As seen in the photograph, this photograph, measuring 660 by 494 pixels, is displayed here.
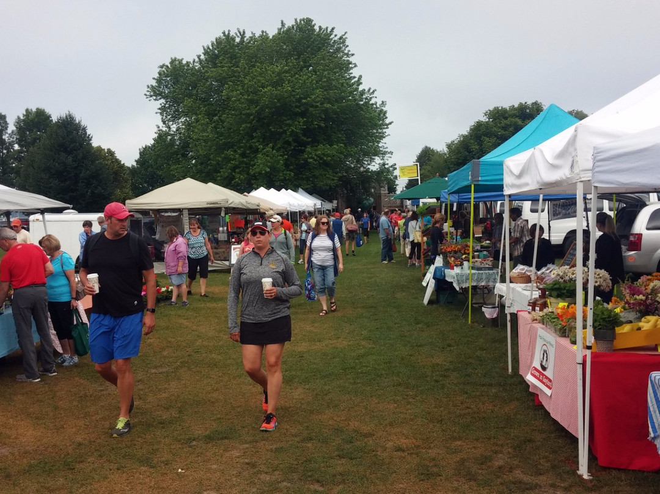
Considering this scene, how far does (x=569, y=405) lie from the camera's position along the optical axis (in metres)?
4.64

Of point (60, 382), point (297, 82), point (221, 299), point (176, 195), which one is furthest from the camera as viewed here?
point (297, 82)

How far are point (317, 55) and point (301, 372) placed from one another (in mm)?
35923

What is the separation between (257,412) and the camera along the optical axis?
5.71 meters

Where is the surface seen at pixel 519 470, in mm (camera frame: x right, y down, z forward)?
(1356, 1601, 4258)

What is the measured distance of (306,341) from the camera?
885cm

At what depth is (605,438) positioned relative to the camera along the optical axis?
13.8 ft

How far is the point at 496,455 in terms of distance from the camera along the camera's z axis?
452 centimetres

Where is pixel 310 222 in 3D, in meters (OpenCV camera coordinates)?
(-0.75, -0.91, 22.48)

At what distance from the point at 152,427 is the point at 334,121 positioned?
3616 cm

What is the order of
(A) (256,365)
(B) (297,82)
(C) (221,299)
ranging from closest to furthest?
(A) (256,365), (C) (221,299), (B) (297,82)

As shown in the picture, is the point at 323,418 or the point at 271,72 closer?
the point at 323,418

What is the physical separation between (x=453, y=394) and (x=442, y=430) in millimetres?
1044

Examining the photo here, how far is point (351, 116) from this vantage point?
131 ft

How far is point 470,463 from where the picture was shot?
439 centimetres

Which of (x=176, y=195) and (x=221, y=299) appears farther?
(x=176, y=195)

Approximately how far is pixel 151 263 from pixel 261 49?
37.7 m

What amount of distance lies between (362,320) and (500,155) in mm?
3879

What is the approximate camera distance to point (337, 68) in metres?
40.6

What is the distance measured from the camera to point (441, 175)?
230ft

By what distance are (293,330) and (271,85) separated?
2966cm

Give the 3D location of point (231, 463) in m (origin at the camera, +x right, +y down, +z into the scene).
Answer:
(-0.75, 1.65, 4.52)

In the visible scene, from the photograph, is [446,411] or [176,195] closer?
[446,411]
